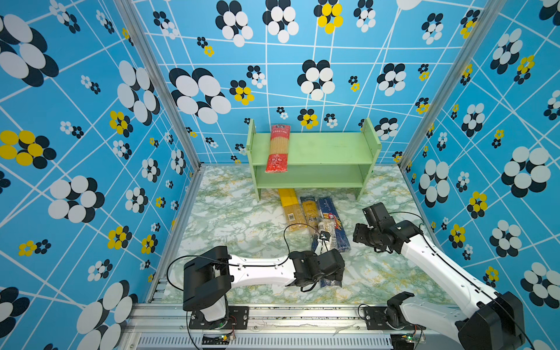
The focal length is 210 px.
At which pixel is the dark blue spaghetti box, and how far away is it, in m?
(326, 210), 0.993 m
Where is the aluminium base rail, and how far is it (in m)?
(275, 327), 0.737 m
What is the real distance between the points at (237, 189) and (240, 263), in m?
0.689
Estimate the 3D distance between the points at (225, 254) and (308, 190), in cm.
71.2
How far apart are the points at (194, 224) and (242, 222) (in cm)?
21.8
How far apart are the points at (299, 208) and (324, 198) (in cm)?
13.3
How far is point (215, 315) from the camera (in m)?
0.609
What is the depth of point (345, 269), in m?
0.861
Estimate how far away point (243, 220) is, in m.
1.008
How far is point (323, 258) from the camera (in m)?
0.593
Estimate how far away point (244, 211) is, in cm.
103.5
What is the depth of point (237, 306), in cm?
77.1
